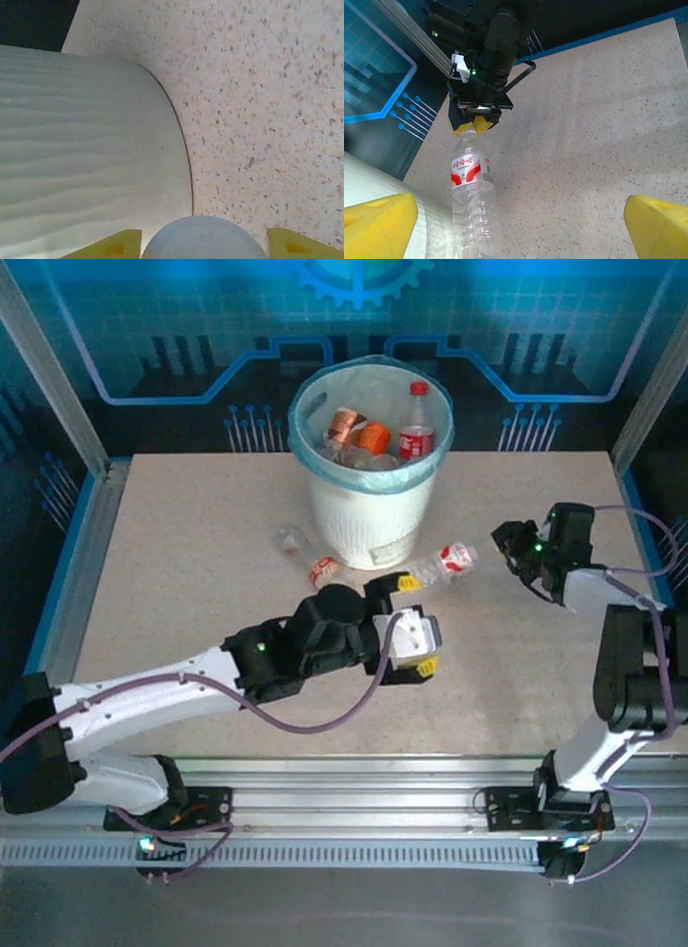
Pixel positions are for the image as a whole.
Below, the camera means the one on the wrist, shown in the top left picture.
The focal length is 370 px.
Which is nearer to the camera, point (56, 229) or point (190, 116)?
point (56, 229)

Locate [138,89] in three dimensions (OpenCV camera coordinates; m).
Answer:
(-0.025, -0.031, 0.282)

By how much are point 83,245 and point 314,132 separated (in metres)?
0.15

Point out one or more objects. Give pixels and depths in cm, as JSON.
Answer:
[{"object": "ribbed white bin wall", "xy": [18, 138], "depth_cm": 21.3}]

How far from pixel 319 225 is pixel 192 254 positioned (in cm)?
12.5

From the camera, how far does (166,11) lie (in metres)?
0.29

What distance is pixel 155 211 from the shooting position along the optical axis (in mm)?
254

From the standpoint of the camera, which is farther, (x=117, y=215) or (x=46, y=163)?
(x=117, y=215)

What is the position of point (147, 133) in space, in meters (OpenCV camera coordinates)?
(-0.017, 0.003, 0.263)

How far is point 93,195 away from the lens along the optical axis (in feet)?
0.75

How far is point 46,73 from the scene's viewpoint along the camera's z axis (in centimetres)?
24.8

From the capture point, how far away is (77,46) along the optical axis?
454mm

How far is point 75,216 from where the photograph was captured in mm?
220

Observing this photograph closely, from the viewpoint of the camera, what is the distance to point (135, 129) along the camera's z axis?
259mm

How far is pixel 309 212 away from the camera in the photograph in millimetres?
188

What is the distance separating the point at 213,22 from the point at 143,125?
0.280 ft

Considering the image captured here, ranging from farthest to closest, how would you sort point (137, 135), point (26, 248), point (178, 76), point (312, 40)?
point (178, 76), point (137, 135), point (26, 248), point (312, 40)

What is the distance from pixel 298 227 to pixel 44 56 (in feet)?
0.66
